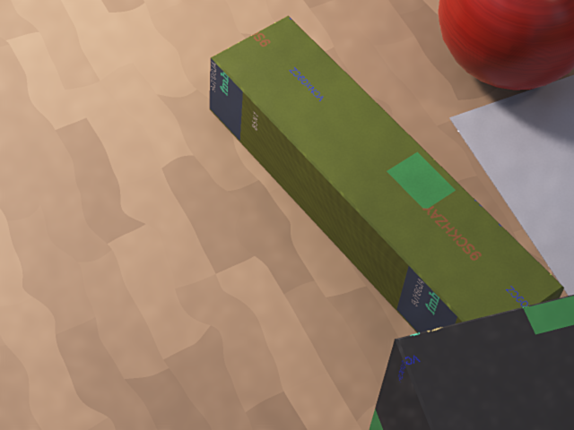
range offset the box located at (370, 184) behind the spot at (538, 384) ... 7.1 inches
the spot at (421, 11) camera depth ... 25.1 inches
range the box located at (370, 184) to the spot at (317, 147) ... 1.1 inches
camera range to the spot at (563, 145) ... 23.5 inches
camera-to-spot at (317, 147) distance ... 21.2 inches
the spot at (303, 153) depth estimate ... 21.1 inches
Euclidean the spot at (421, 11)–the spot at (563, 145) ... 4.0 inches
